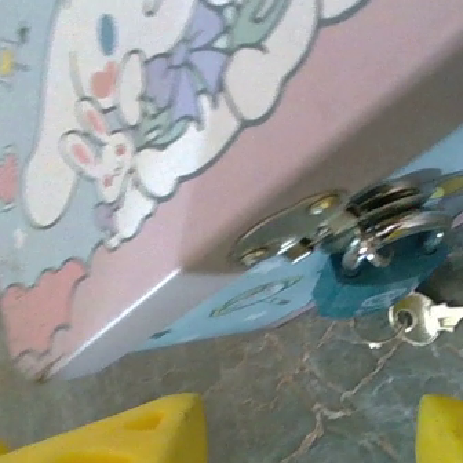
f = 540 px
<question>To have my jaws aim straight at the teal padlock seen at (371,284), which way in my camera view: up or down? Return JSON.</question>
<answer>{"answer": "up"}</answer>
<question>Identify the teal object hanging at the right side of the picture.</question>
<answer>It is a padlock.</answer>
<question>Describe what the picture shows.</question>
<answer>A pastel pink and blue box with white cartoon characters, fastened with a metal latch and a teal padlock, sits on a grey veined surface with keys beside it and yellow gripper fingers at the bottom edge.</answer>
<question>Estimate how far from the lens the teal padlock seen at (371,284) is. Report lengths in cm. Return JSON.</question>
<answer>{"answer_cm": 10.8}</answer>
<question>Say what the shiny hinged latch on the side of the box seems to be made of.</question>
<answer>Silvery metal</answer>
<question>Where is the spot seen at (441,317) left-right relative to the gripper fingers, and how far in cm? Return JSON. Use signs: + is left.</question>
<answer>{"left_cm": -3.1}</answer>
